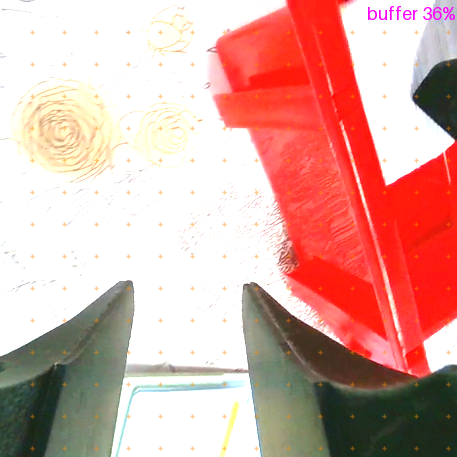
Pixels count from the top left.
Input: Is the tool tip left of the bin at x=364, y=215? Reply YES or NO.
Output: YES.
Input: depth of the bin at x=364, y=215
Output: 118 mm.
